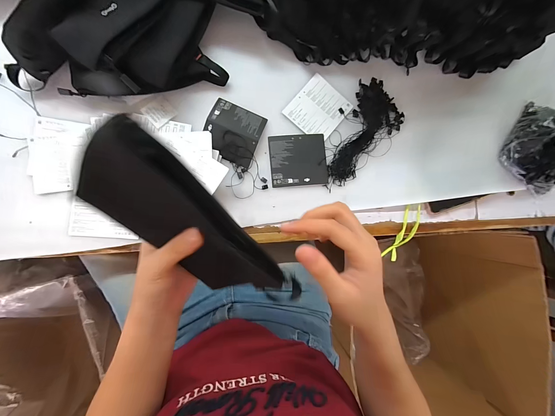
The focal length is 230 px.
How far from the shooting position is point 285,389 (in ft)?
0.811

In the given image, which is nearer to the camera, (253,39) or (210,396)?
(210,396)

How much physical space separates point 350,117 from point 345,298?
1.115 feet

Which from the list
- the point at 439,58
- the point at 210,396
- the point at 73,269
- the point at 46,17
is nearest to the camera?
the point at 210,396

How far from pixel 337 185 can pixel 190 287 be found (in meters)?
0.285

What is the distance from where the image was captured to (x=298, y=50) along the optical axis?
1.348 ft

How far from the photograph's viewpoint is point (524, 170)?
0.432 meters

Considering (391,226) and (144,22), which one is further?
(391,226)

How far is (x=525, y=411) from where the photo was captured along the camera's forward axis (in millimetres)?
773

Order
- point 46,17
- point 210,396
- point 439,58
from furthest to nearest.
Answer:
point 439,58
point 46,17
point 210,396

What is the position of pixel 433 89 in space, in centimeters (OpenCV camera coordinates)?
(29.8, -22.7, 45.0)

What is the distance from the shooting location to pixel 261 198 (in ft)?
1.307

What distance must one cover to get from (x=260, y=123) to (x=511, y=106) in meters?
0.507

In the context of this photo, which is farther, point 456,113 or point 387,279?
point 387,279

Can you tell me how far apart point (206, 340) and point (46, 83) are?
45.5cm

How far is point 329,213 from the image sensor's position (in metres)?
0.216

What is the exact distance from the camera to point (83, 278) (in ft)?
1.711

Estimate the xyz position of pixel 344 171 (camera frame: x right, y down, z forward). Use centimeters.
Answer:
(11.8, -6.5, 41.4)

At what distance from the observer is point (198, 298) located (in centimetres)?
42.5

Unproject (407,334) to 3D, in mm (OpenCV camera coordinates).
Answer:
(504, 490, 908)

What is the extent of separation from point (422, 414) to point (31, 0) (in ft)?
2.286

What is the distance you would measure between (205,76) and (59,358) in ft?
3.037

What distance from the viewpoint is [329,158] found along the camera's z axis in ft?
1.367
